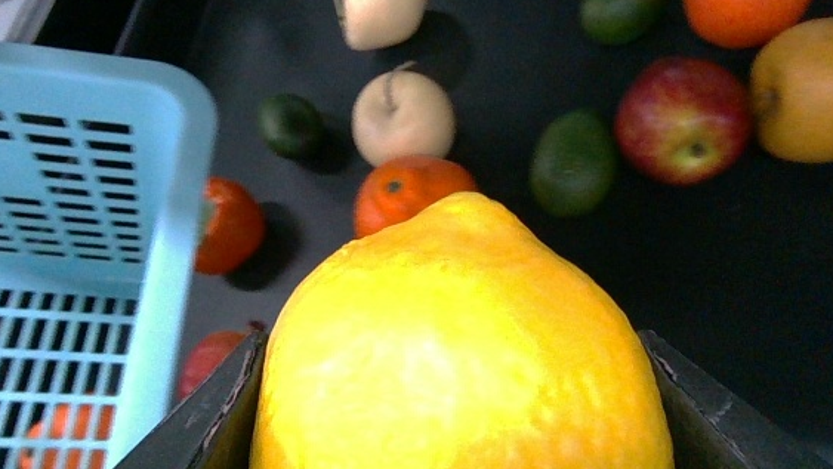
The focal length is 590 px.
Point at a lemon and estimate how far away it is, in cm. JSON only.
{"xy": [468, 395], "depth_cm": 6.7}
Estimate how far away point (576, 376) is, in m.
0.070
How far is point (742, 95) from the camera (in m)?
0.354
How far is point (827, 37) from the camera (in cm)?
32.7
